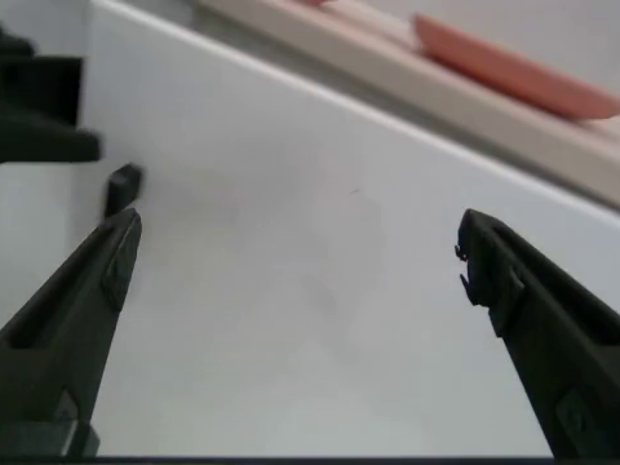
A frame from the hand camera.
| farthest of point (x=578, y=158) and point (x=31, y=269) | point (x=31, y=269) |
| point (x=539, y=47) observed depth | 27.4 inches |
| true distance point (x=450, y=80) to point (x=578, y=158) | 2.7 inches |
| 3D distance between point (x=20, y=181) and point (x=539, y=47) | 30.7 inches |
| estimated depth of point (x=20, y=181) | 18.4 inches |
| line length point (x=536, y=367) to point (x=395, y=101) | 7.0 inches |
